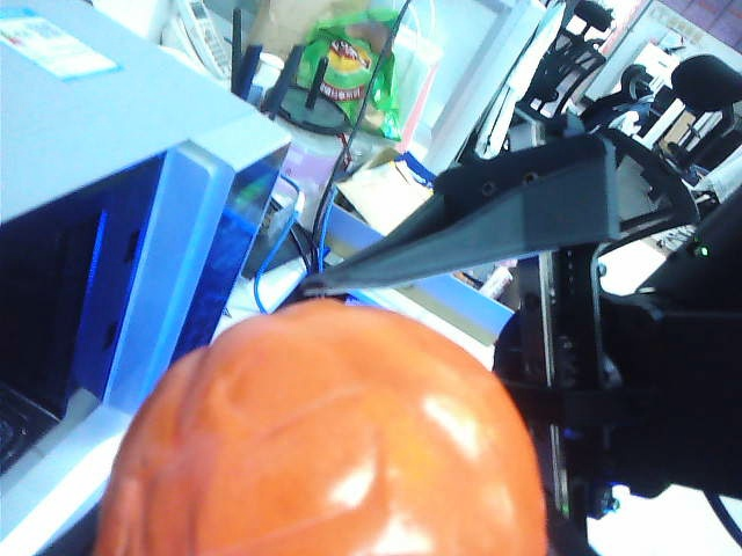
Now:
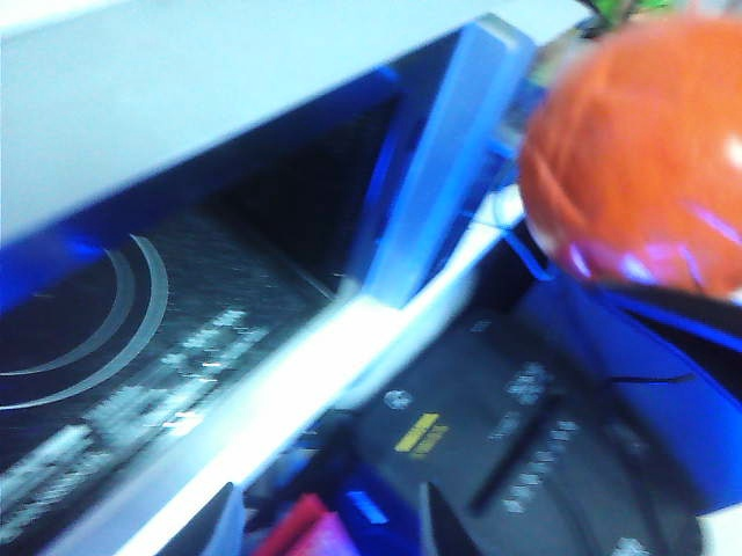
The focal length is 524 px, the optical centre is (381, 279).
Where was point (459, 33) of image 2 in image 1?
[163, 156]
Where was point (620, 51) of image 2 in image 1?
moved
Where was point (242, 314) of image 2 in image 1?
out of view
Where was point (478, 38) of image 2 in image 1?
[181, 162]
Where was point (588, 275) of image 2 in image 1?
moved
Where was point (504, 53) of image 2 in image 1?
[208, 177]
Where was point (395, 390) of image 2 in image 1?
hidden
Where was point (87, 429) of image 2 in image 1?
out of view
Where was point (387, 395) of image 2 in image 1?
hidden
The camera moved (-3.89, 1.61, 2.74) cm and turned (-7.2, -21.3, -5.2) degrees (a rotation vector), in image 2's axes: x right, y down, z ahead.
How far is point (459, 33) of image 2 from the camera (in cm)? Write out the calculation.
Match in image 1: (163, 156)
Lens distortion: small
Without the rotation = (163, 156) rotated by (7.2, 21.3, 5.2) degrees = (379, 85)
Disparity in x = 379 - 459 = -80 px
Pixels from centre = 379 - 381 = -2 px
Depth = (focal length * move right - pixels from centre * move ahead) / disparity = (524 * (-3.89) - (-2) * 2.74) / (-80) = (-2038.36 - (-5.48)) / (-80) = -2032.88 / (-80) = 25.4 cm
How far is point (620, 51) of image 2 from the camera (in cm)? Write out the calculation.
Match in image 1: it moved, so can't triangulate
Depth by eye ≈ 12.3 cm
